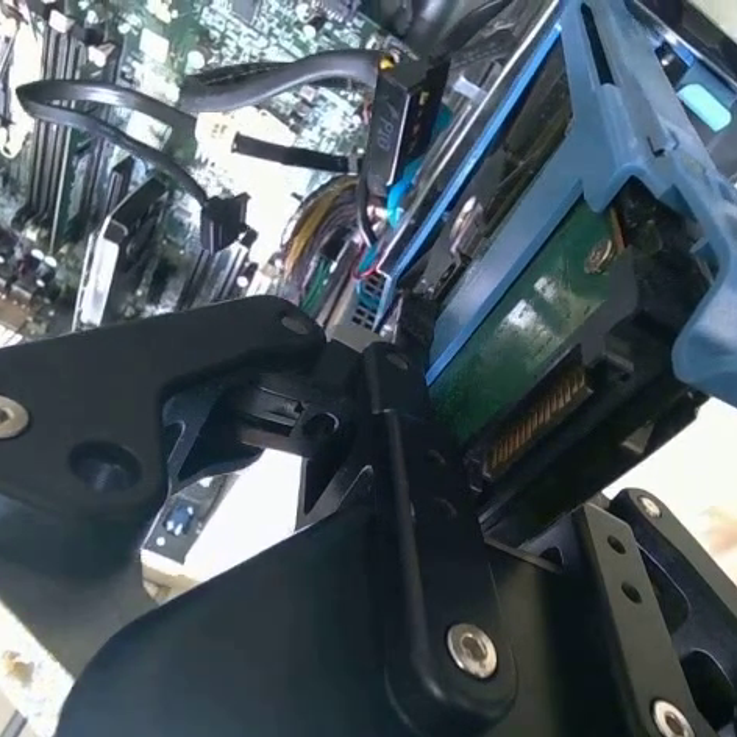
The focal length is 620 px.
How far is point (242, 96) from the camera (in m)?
0.137
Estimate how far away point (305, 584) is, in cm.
6.9
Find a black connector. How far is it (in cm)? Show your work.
Pixel: (411, 89)
Edges: (388, 188), (416, 62)
Size in pixels = √((416 − 388)² + (188 − 62)²) = 129 px
Real size ≈ 2.4 cm
Depth = focal length × real size / size in pixels = 620 × 2.4 / 129 = 11.5 cm
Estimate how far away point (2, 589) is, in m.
0.060
